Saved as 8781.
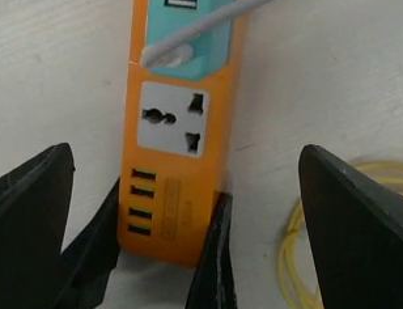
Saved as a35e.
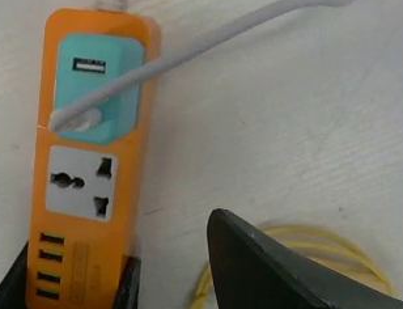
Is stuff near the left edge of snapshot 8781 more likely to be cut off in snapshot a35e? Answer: Yes
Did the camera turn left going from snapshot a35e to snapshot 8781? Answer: Yes
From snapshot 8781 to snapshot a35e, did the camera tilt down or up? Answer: Up
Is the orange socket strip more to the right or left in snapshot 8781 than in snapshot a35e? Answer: Right
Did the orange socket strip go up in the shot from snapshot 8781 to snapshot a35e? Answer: No
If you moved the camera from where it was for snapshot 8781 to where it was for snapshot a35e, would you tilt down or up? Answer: Up
